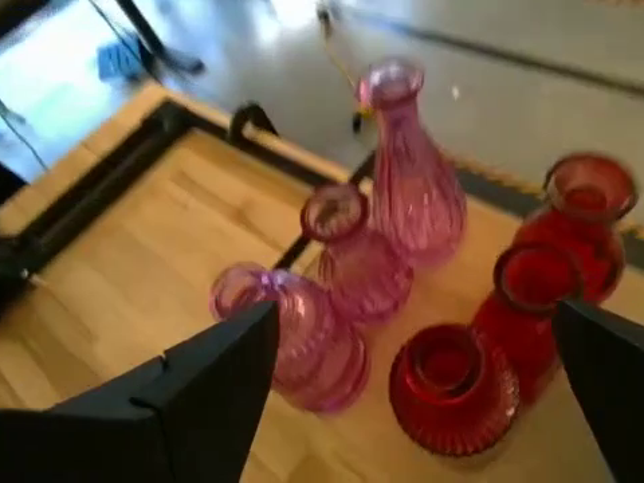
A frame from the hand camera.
Suppose I flip the picture like a mirror. Where does the red vase at (591,188) land relative to the ribbed pink vase at (322,361): left or right?
left

In the camera image, is it false that the ribbed pink vase at (322,361) isn't on the red vase at (591,188)'s right?
no

